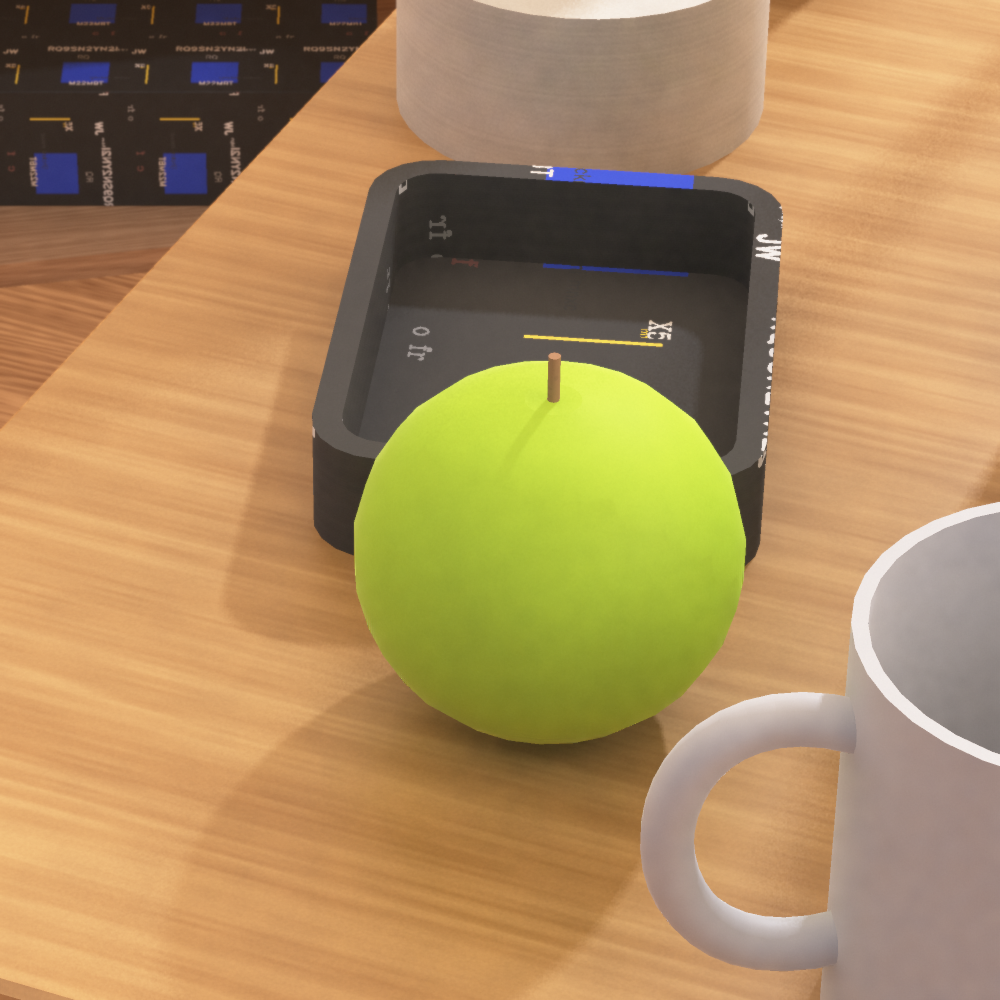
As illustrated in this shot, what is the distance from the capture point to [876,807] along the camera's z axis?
2.221ft

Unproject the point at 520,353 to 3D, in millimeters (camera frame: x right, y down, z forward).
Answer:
(5, -35, 915)

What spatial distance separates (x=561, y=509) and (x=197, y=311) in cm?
20.9

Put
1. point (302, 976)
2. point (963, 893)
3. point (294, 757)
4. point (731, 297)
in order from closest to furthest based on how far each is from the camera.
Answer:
1. point (963, 893)
2. point (302, 976)
3. point (294, 757)
4. point (731, 297)

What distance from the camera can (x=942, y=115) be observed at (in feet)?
3.36

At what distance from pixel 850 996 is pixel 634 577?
0.10 m

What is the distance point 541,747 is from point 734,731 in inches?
4.76

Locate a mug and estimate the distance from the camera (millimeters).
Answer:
[889,788], 671 millimeters

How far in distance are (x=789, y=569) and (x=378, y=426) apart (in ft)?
0.34

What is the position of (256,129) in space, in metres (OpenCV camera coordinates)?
(-0.146, -0.222, 2.307)

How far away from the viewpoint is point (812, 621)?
0.83 metres

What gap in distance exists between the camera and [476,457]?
2.486 ft

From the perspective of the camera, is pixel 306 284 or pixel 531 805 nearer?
pixel 531 805

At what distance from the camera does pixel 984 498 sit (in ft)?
2.86

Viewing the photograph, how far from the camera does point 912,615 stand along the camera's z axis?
71.2cm

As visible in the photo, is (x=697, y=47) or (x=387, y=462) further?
(x=697, y=47)

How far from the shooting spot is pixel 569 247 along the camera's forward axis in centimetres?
94.7

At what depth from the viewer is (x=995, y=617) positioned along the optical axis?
725 mm
